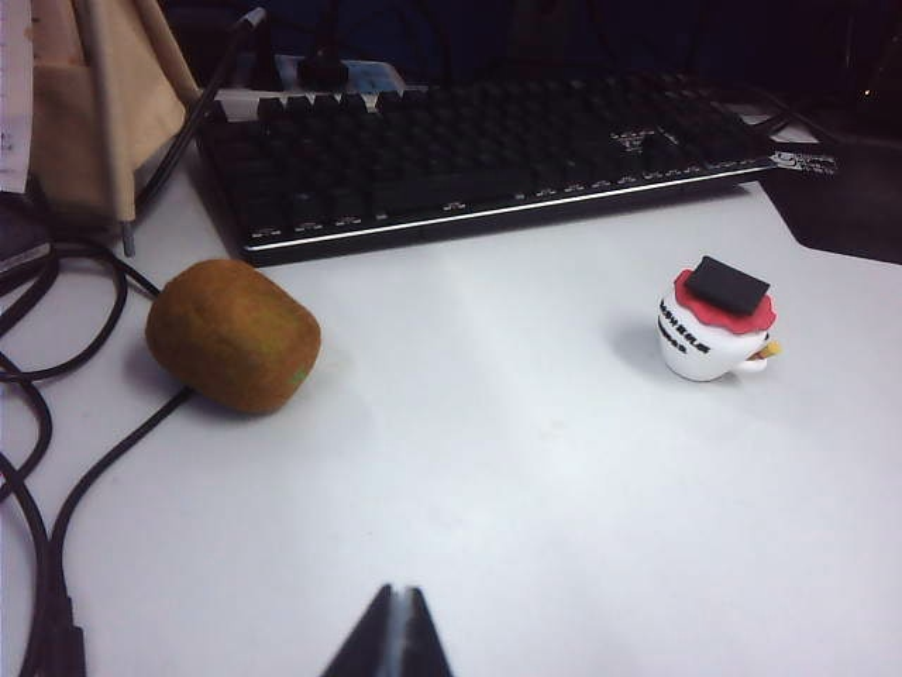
Suppose the right side of the image were blacked out. Would the brown fuzzy kiwi be hidden?
no
A vertical line starts at the photo's centre and slides sideways. To cross the brown fuzzy kiwi before reaching a side edge, which way should it slide, right or left?
left
